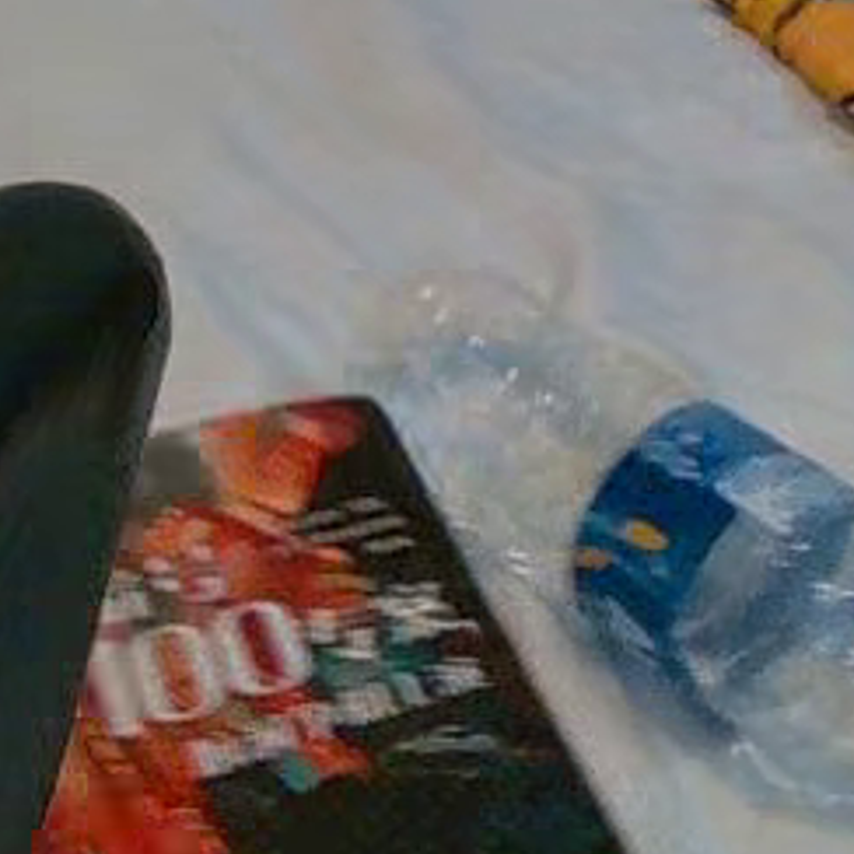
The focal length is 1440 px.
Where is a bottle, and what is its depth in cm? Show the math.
Location: (834, 635)
Opposite edges: (659, 673), (800, 456)
Size in pixels = sqrt((800 - 659)**2 + (673 - 456)**2) = 259 px
Real size ~ 5.8 cm
Depth = focal length * real size / size in pixels = 1440 * 5.8 / 259 = 32.2 cm
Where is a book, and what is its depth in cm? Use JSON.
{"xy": [327, 834], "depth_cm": 27.7}
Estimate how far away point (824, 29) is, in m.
0.66
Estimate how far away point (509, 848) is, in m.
0.28
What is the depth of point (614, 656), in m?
0.33
